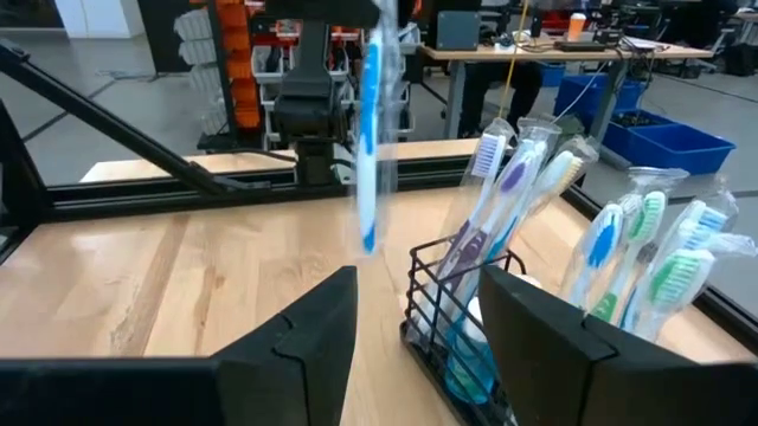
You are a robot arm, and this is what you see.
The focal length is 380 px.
From the fingertips, the distance to the blue-and-white toothbrush at (372, 66) comes to 14.1 centimeters.
